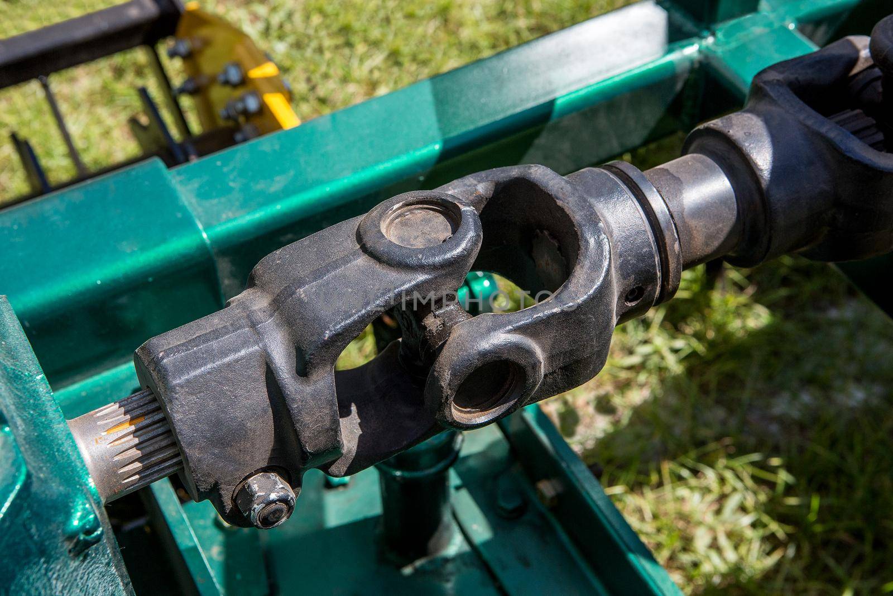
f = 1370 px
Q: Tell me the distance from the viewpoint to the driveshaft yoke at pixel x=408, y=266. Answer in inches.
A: About 24.8 inches.
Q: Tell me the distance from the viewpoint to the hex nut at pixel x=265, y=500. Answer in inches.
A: About 25.0 inches.
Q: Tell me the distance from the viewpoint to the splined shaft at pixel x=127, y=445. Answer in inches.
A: About 25.0 inches.
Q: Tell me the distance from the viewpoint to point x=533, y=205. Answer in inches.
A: About 27.1 inches.
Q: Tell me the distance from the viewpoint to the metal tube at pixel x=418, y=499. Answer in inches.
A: About 34.8 inches.
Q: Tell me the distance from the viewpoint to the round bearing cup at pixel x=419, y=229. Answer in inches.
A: About 25.9 inches.
